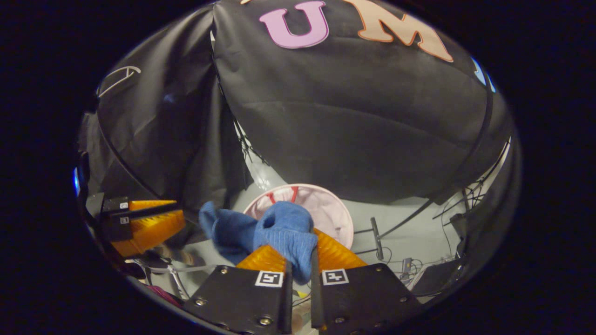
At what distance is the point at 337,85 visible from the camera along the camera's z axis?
425 mm

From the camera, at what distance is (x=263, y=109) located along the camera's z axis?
0.596 m

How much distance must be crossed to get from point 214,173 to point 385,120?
843 millimetres

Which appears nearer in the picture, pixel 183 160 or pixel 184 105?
pixel 184 105

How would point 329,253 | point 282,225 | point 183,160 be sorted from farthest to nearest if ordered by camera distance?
point 183,160 > point 282,225 > point 329,253

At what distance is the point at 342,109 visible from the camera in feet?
1.573

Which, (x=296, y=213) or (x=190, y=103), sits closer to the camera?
(x=296, y=213)

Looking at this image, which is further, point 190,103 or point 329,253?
point 190,103

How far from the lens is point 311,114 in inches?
21.33

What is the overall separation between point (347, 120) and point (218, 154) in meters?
0.634

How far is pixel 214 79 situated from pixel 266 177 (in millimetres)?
747

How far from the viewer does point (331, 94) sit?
45.6cm

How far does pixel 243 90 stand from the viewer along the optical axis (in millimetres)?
559

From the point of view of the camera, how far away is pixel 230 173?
781mm

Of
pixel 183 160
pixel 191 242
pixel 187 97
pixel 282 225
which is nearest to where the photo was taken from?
pixel 282 225

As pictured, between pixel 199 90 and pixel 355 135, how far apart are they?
0.750 metres

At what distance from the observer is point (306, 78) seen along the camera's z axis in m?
0.448

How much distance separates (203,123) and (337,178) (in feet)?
2.475

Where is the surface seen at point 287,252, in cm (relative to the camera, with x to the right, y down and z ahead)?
(-0.9, 7.2, 9.8)

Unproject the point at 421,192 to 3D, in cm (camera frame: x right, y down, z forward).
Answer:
(69.7, 14.0, 61.4)

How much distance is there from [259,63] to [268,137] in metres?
0.420

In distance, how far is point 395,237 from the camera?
689mm

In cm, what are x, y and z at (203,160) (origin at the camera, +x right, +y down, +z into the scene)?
(-49.5, -6.2, 64.5)
